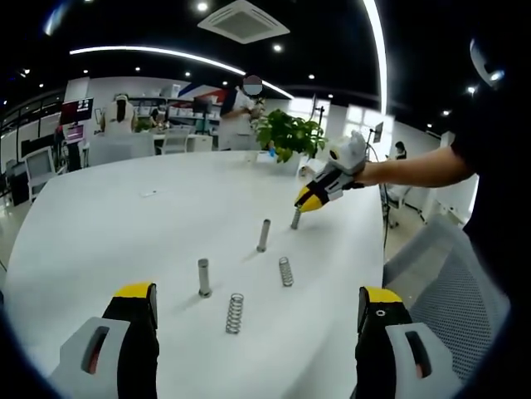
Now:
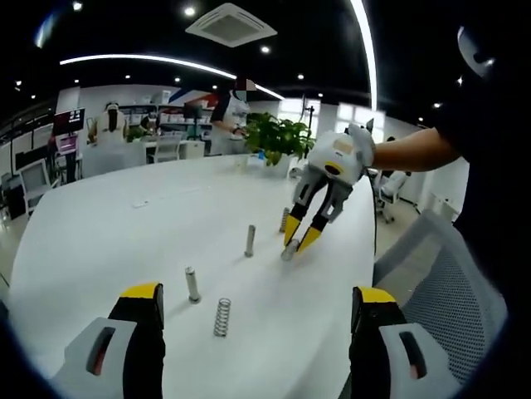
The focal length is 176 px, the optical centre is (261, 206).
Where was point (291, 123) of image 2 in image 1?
[303, 121]
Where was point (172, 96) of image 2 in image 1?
[182, 90]
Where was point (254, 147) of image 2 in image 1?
[264, 144]
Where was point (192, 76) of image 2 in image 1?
[201, 70]
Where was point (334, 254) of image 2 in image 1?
[344, 254]
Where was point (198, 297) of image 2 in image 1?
[209, 291]
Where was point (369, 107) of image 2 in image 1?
[379, 111]
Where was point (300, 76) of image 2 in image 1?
[311, 76]
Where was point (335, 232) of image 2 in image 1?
[345, 232]
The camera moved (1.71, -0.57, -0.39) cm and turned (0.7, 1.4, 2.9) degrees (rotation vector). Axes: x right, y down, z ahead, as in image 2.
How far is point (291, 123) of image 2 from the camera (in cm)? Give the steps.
In image 1: (303, 121)
Lens distortion: too large to triangulate
Depth ≈ 82.1 cm
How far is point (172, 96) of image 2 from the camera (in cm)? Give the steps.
In image 1: (182, 90)
Lens distortion: too large to triangulate
Depth ≈ 399.8 cm
